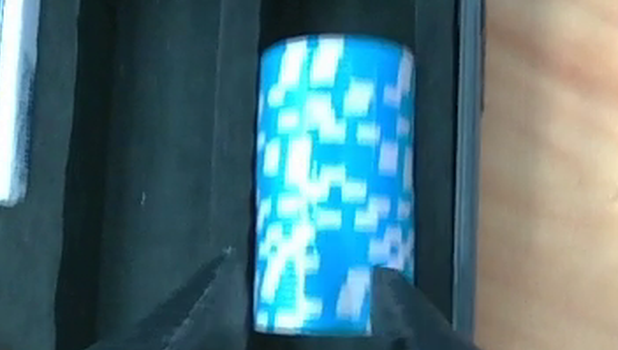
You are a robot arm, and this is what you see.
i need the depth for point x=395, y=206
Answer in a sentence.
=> From the lens, point x=395, y=206 is about 7.0 inches away.
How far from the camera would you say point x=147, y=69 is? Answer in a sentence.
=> Along the camera's viewing axis, point x=147, y=69 is 8.6 inches out.
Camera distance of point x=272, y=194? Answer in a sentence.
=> Measured from the camera, point x=272, y=194 is 7.2 inches away.
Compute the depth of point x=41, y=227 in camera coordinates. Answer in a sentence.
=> Measured from the camera, point x=41, y=227 is 8.0 inches away.
